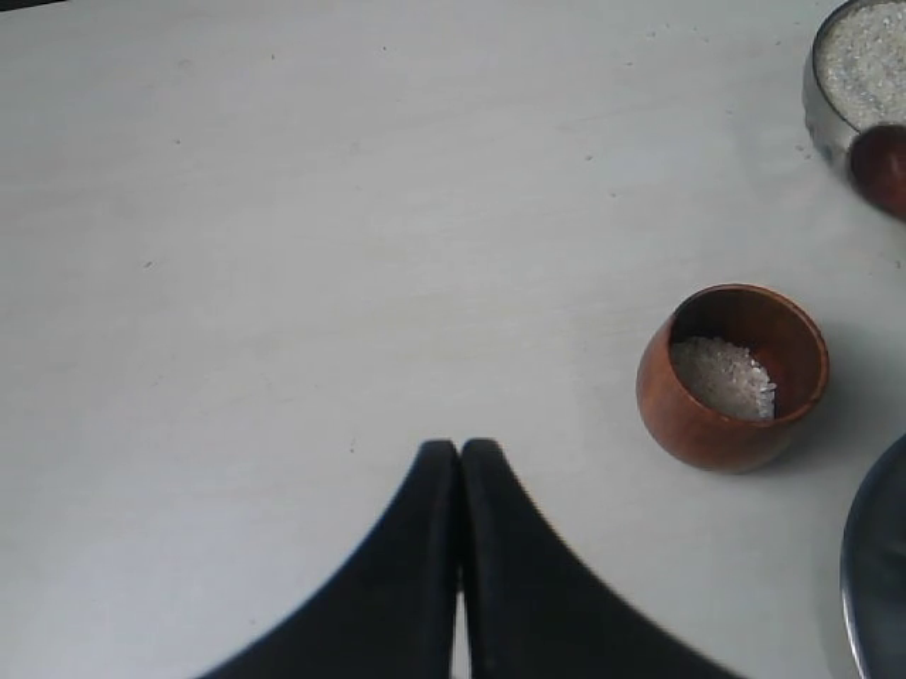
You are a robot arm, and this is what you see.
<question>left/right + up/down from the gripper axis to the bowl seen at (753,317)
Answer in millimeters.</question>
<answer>right: 140, then down: 48</answer>
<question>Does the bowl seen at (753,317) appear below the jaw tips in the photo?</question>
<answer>no</answer>
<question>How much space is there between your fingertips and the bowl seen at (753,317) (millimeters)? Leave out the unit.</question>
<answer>253</answer>
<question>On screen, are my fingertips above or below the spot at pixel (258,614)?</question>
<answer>above</answer>
